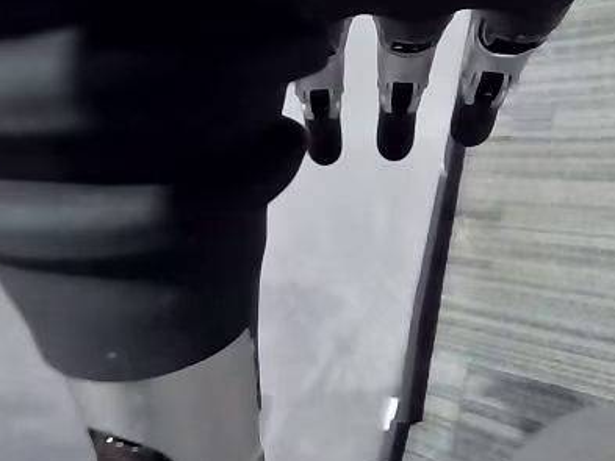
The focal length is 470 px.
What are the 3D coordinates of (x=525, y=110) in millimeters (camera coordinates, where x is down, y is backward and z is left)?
(-184, -703, -332)

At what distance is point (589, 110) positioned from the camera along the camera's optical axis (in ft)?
2.127

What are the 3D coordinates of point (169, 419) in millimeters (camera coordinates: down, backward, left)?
(27, -69, 20)

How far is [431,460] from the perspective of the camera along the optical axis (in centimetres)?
64.7

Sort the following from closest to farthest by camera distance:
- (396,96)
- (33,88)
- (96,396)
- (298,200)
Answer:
1. (33,88)
2. (96,396)
3. (396,96)
4. (298,200)

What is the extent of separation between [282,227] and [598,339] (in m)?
0.423

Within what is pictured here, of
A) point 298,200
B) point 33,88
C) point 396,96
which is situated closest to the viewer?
point 33,88

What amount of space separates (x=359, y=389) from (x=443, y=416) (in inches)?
5.03

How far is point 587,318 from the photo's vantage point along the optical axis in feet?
1.910

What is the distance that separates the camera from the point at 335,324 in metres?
0.586

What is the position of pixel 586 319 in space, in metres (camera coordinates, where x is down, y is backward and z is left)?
(0.115, -0.583, -0.358)

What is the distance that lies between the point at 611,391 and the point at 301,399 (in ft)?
1.233

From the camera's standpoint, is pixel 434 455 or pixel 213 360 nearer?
pixel 213 360

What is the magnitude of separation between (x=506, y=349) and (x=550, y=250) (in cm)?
14.8

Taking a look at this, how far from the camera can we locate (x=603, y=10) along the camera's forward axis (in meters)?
0.671

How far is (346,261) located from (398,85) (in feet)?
1.510

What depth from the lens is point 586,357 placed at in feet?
1.876

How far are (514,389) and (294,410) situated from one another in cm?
30.0

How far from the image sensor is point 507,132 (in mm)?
709

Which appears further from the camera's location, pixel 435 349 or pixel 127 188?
pixel 435 349

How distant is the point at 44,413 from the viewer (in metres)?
0.319

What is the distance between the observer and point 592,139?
0.636 meters

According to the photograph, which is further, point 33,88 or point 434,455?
point 434,455
